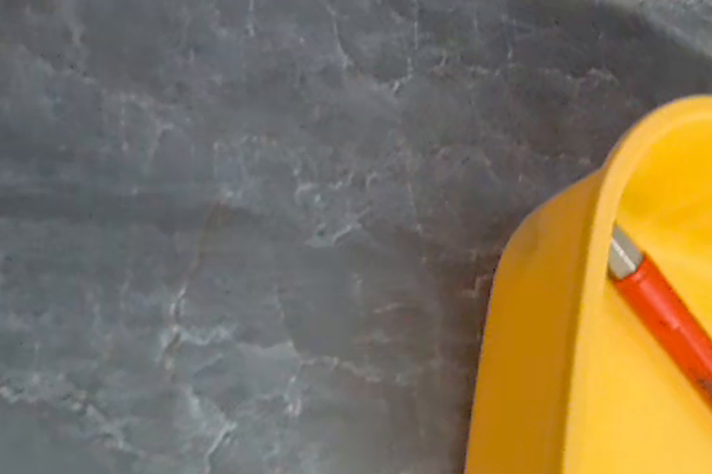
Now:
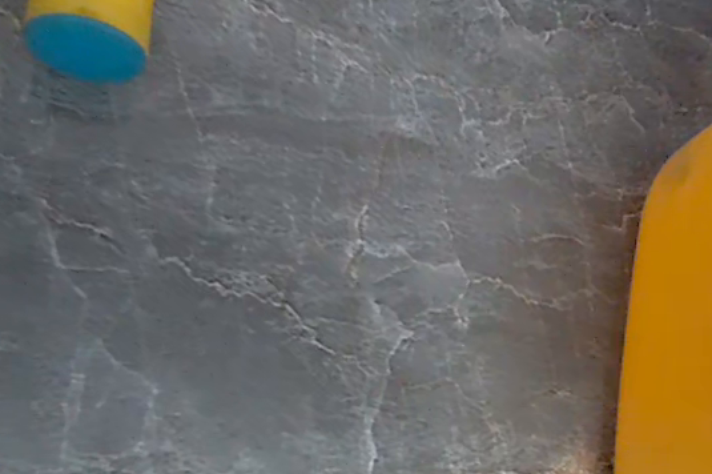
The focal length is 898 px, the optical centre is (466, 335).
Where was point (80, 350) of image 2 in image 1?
out of view
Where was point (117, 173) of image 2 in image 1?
out of view
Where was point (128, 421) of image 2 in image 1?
out of view
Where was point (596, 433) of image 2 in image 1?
out of view
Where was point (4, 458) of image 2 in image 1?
out of view
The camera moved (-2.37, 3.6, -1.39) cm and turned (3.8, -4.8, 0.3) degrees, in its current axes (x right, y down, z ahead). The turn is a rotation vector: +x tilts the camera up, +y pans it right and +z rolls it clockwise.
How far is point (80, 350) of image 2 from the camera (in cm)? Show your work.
Same point in image 1: out of view, so can't triangulate
Depth ≈ 19.8 cm
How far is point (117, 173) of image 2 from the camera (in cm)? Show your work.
Same point in image 1: out of view, so can't triangulate
Depth ≈ 20.8 cm
